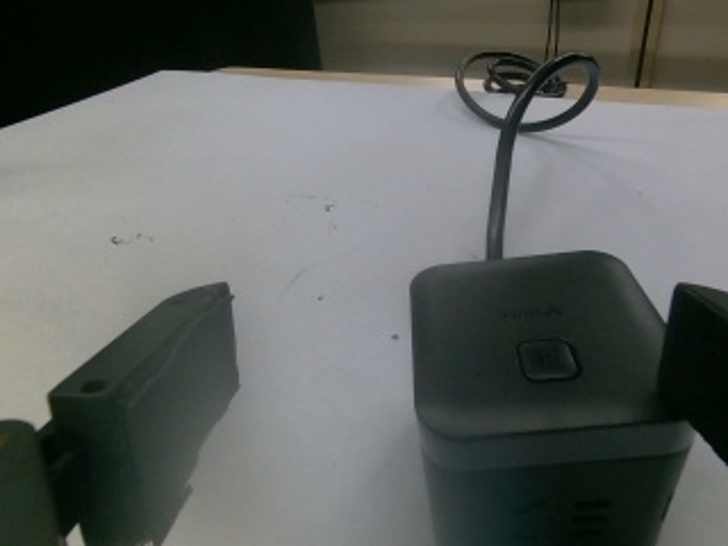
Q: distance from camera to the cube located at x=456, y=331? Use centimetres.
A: 11.9 centimetres.
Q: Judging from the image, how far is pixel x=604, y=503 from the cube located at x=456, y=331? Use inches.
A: 2.0 inches.
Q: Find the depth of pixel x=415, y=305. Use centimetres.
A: 13.1 centimetres.
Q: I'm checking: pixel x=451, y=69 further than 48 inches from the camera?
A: Yes.
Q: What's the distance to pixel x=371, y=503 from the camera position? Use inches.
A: 5.8 inches.
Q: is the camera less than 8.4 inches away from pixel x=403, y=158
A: No.
